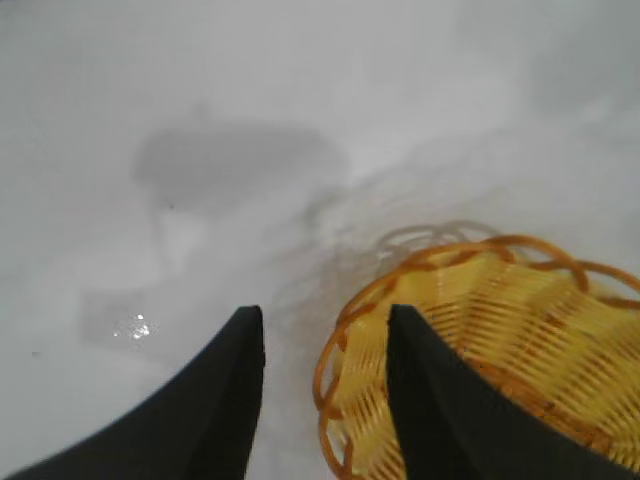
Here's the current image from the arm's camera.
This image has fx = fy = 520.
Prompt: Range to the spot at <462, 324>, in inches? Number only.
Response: 8

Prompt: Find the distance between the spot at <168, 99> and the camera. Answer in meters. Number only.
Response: 0.24

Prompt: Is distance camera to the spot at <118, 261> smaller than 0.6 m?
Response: Yes

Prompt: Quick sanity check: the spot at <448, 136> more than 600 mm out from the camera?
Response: No

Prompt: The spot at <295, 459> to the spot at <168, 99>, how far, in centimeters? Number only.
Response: 18

